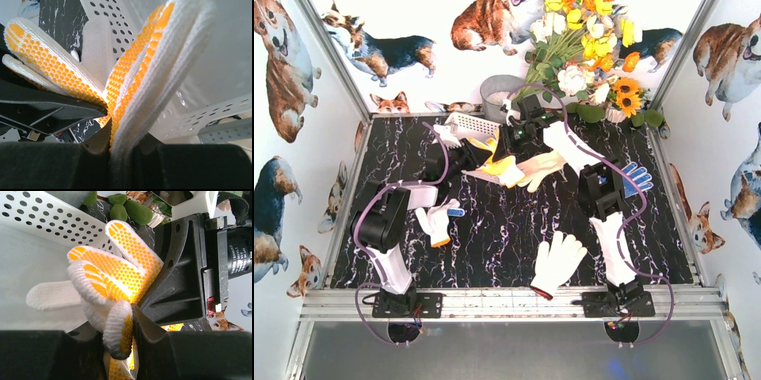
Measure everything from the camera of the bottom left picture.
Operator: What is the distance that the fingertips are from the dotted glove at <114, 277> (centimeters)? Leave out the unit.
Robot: 2.9
